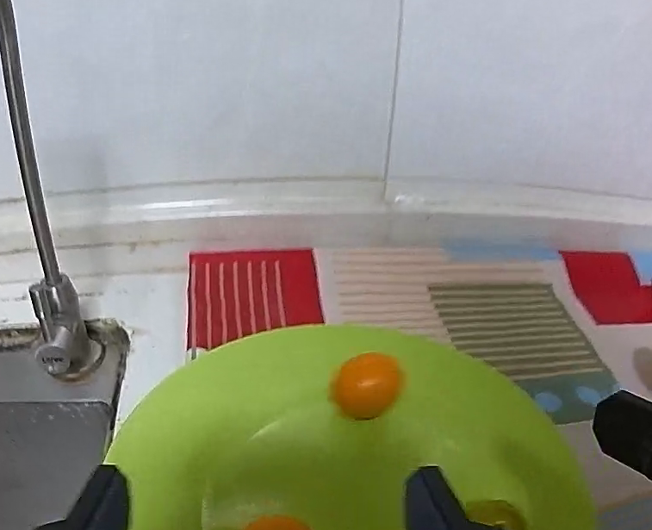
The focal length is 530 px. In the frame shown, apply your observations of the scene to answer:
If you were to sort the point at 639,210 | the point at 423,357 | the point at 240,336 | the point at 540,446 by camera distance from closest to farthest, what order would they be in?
the point at 540,446 → the point at 423,357 → the point at 240,336 → the point at 639,210

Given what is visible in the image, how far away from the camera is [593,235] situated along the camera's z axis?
424 millimetres

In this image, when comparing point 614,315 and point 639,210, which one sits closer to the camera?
point 614,315

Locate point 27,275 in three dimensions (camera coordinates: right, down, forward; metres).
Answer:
(-0.221, 0.002, 0.350)

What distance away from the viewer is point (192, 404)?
0.24 metres

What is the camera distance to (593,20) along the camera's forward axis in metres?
0.34

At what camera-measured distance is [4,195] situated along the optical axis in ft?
1.10

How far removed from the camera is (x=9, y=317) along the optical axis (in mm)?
322

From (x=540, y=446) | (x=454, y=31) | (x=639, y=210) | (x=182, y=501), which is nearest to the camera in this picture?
(x=182, y=501)

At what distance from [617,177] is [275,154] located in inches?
11.89

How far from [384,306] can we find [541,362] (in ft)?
0.36

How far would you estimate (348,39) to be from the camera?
1.078 feet

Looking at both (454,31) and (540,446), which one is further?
(454,31)

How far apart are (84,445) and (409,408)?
19.5 centimetres

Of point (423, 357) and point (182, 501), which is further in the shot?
point (423, 357)

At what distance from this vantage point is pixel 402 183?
1.289ft

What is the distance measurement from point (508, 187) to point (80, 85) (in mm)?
326

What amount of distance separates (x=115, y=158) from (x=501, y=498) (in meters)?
0.32

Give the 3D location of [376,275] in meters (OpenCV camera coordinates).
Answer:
(0.036, 0.007, 0.370)

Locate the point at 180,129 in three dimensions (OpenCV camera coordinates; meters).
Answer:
(-0.096, -0.093, 0.341)

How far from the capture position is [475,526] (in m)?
0.09

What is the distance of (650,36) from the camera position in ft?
1.15

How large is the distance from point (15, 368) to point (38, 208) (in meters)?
0.12
